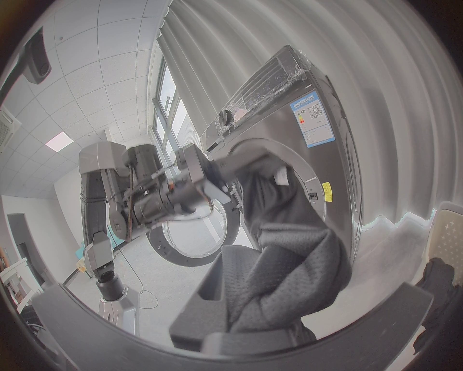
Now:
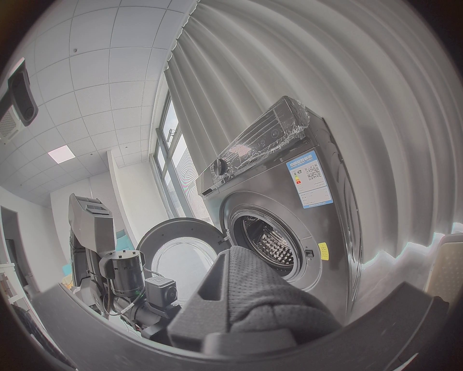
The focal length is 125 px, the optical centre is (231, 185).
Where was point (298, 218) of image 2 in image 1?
[302, 158]
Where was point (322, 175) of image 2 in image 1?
[324, 114]
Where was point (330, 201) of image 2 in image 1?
[332, 138]
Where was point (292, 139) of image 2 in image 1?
[295, 82]
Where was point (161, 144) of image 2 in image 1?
[160, 114]
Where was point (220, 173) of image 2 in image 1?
[225, 123]
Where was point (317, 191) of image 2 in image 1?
[320, 129]
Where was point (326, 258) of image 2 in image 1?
[330, 199]
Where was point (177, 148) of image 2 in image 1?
[176, 115]
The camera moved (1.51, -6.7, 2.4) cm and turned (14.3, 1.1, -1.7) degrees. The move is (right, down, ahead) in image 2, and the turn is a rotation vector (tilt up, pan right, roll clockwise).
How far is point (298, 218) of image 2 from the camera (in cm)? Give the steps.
In image 1: (302, 158)
Lens distortion: too large to triangulate
Depth: about 27.2 cm
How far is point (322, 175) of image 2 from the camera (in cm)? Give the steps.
In image 1: (324, 114)
Lens distortion: too large to triangulate
Depth: about 20.5 cm
